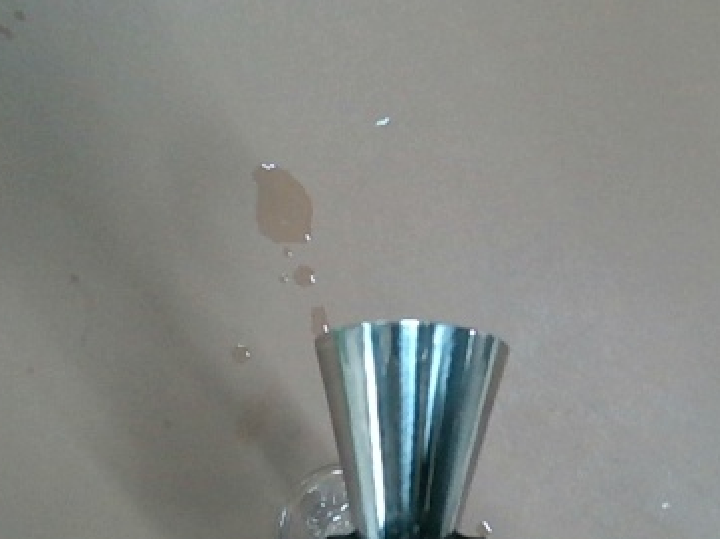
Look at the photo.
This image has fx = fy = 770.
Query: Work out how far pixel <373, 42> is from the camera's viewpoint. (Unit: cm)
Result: 33.2 cm
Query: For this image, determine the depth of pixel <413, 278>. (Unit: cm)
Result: 34.3 cm
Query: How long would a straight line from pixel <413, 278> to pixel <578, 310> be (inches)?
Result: 3.1 in
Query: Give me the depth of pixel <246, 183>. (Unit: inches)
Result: 13.2 in
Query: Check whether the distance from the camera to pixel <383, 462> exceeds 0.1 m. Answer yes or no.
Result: yes
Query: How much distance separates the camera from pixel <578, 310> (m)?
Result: 0.348 m
